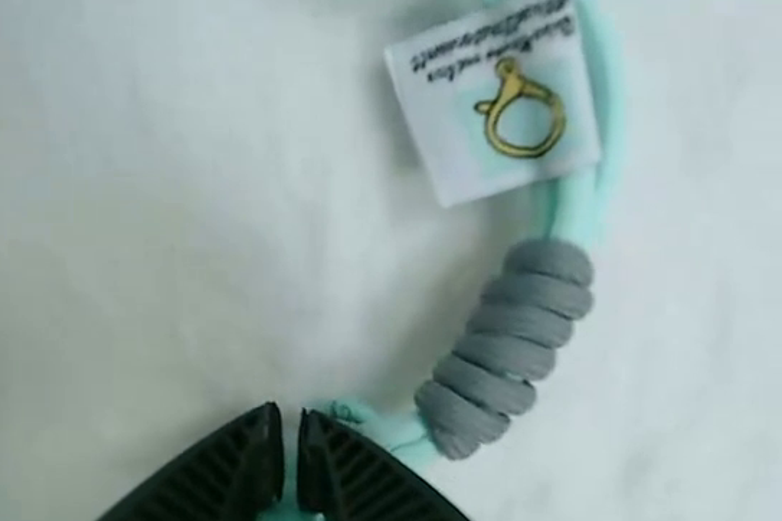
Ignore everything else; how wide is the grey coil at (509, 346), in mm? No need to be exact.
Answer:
approx. 17 mm
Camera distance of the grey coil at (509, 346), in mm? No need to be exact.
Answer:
approx. 118 mm
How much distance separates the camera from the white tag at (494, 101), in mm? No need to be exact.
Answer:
approx. 116 mm
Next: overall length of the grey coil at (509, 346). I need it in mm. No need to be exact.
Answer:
approx. 45 mm
